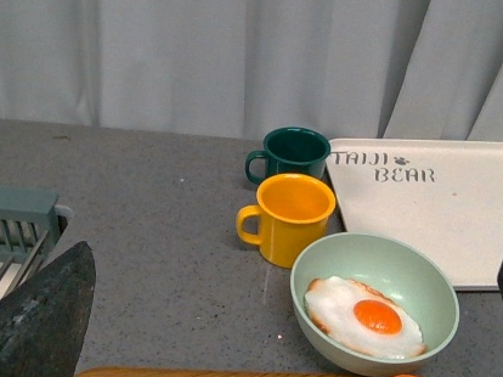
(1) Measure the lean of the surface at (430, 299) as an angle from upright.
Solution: Around 26 degrees.
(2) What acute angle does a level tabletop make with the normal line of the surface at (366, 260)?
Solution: Around 26 degrees.
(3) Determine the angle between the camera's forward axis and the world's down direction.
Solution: Around 55 degrees.
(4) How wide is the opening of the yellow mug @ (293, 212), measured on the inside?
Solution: Around 0.069 meters.
